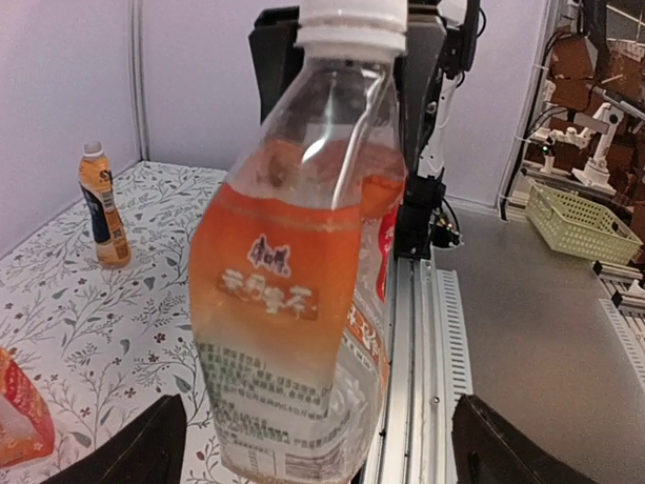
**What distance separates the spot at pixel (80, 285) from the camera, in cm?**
49.2 centimeters

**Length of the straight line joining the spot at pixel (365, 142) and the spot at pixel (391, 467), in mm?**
357 millimeters

